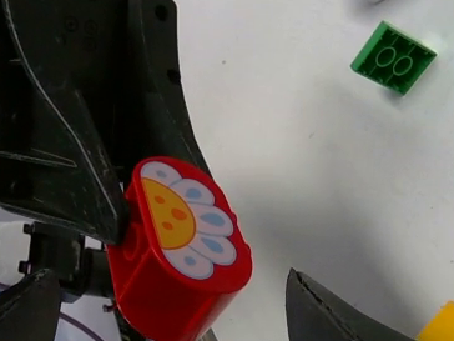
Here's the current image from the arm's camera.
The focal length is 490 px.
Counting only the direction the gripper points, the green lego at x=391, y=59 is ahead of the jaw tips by 19 cm.
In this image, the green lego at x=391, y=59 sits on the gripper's right.
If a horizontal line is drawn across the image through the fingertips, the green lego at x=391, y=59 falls above it.
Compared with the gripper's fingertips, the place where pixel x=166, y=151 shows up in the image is higher.
